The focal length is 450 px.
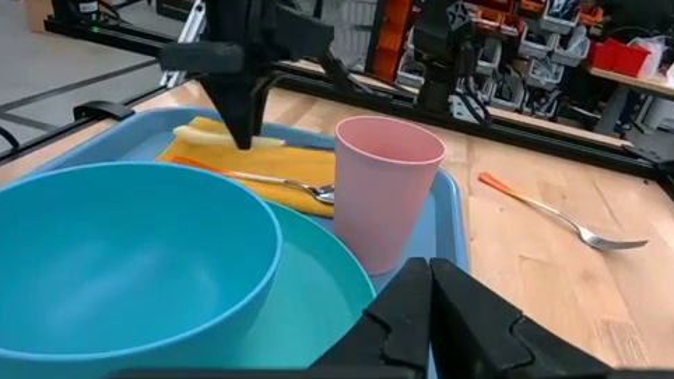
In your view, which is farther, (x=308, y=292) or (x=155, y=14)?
(x=155, y=14)

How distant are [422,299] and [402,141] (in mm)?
275

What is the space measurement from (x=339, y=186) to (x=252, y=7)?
172mm

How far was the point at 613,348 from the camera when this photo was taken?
0.320m

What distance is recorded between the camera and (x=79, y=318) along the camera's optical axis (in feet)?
0.848

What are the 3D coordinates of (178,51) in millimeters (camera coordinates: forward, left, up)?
(339, 113, 99)

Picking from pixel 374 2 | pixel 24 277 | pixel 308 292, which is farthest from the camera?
pixel 374 2

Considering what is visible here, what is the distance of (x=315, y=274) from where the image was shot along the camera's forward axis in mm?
323

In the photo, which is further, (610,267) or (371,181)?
(610,267)

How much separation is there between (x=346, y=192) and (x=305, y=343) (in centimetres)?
10.4

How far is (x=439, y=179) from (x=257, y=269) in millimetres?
284

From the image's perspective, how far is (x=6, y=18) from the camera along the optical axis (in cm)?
345.0

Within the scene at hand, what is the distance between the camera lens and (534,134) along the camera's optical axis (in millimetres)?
690

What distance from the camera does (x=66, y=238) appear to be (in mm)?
269

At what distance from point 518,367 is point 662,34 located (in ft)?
9.049

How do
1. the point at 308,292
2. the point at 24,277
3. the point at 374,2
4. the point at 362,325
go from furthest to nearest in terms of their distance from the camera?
the point at 374,2 > the point at 308,292 > the point at 24,277 > the point at 362,325

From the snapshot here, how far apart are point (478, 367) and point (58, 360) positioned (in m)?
0.158

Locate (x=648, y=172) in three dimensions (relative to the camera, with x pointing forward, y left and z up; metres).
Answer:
(0.645, -0.475, 0.026)

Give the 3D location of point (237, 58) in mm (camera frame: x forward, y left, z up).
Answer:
(359, 76, 101)

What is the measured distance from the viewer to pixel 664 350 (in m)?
0.326

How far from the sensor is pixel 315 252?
0.334 meters

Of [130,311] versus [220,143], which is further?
[220,143]

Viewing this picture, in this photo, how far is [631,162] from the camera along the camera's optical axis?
2.128 feet
